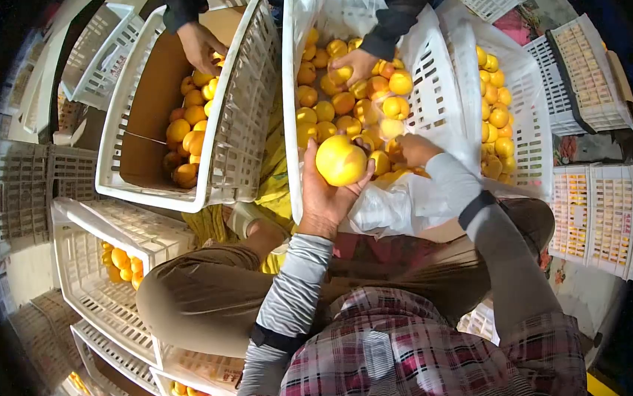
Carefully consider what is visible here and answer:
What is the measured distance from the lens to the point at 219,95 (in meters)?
0.318

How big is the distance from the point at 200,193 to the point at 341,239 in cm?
43.6

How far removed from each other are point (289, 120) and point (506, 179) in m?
0.668

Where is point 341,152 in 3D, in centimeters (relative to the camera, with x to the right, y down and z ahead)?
(3.1, -5.8, 28.5)

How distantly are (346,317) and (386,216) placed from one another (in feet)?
0.553

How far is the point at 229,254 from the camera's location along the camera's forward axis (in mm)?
355

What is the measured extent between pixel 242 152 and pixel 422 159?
0.370 m

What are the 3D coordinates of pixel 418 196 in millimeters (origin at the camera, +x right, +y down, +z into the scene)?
(179, -4, 376)

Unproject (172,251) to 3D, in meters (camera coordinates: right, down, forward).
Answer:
(-0.339, 0.120, 0.447)

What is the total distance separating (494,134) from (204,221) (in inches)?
36.09

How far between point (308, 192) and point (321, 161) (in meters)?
0.045

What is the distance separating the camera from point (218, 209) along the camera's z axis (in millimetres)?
613

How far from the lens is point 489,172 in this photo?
50.0cm

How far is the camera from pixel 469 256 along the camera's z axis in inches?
13.80

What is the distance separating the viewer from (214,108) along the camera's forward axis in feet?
1.046

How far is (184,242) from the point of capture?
1.735 ft

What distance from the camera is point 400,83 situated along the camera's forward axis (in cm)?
50.5

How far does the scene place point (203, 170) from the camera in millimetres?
325
